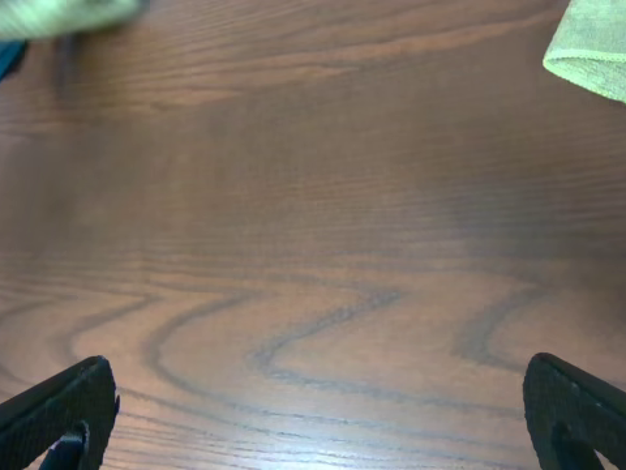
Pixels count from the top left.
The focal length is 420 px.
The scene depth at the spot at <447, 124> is 29.6 centimetres.
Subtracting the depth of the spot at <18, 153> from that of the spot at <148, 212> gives -9.4 centimetres.
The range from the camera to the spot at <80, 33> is 49.4 centimetres.
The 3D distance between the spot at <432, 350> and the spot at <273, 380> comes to 10.9 centimetres.
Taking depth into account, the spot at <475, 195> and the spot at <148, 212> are 27.1 centimetres apart.
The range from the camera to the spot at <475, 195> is 27.6 centimetres.
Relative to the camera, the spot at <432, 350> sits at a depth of 25.9 centimetres.
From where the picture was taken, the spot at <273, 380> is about 29.0 centimetres away.
